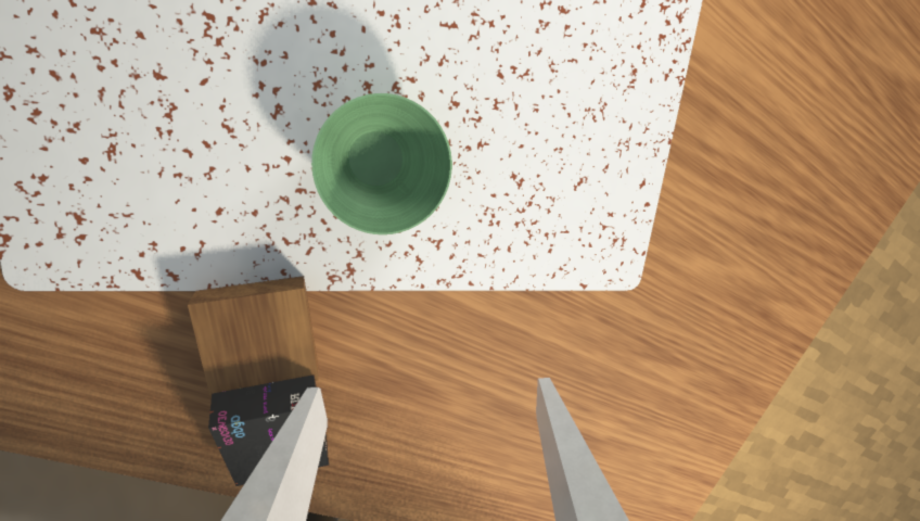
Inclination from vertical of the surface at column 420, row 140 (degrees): 35
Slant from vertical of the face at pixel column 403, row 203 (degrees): 33
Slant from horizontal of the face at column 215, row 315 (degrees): 0
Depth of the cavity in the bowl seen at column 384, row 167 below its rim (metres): 0.057
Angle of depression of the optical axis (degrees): 66
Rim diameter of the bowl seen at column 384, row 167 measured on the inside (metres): 0.114
